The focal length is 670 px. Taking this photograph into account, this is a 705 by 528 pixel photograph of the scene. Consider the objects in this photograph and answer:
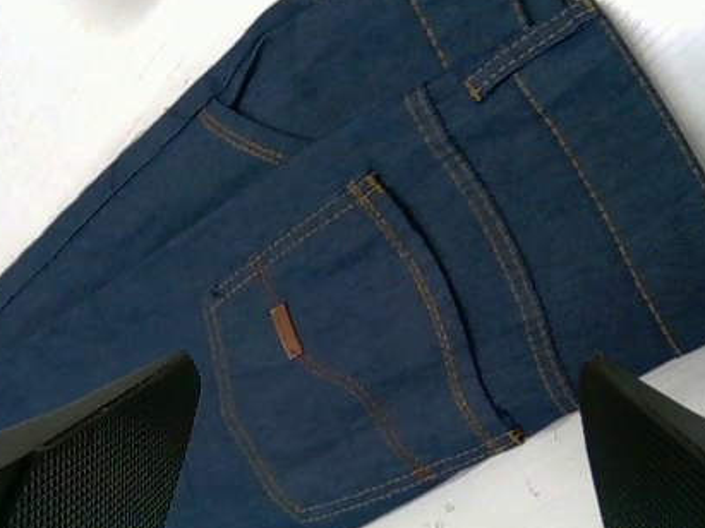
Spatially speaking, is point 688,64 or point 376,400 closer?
point 688,64

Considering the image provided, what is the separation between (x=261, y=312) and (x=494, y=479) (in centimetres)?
15.1

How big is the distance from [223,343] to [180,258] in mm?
53

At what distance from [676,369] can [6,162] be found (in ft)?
1.356

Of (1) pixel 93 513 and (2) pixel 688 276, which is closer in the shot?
(1) pixel 93 513

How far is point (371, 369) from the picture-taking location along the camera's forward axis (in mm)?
329

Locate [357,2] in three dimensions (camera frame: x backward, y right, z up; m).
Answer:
(-0.304, 0.003, 0.117)

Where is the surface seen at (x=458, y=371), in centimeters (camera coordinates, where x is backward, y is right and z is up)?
(-30.0, 4.8, -4.9)

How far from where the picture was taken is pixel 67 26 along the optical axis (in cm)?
39.6

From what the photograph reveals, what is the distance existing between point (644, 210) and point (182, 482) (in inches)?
12.58

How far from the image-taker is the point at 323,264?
0.338 m

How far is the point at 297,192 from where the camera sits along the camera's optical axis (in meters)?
0.336

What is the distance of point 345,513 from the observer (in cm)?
34.3

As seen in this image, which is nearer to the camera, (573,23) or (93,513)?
(93,513)

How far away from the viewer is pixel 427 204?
30.2 centimetres

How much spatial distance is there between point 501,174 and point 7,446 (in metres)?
0.228

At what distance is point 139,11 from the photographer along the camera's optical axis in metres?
0.369

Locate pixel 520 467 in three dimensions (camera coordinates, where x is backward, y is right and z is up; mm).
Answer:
(-330, 85, -103)

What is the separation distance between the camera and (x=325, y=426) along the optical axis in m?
0.345

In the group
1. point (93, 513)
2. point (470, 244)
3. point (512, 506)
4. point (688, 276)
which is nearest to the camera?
point (93, 513)

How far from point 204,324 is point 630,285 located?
0.769 ft

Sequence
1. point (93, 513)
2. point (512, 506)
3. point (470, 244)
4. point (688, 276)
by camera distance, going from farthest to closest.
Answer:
point (512, 506) > point (470, 244) > point (688, 276) > point (93, 513)

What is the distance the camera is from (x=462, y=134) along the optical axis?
28.8 centimetres
